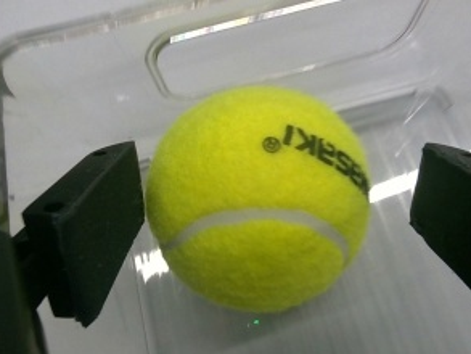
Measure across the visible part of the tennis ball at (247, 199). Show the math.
Actual size ≈ 5.8 cm
Opposite edges: (147, 199), (367, 199)
Size in the image = 367 − 147 = 220 px
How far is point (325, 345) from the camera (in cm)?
13.1
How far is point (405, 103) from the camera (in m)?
0.16
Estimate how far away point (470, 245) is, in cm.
8.2
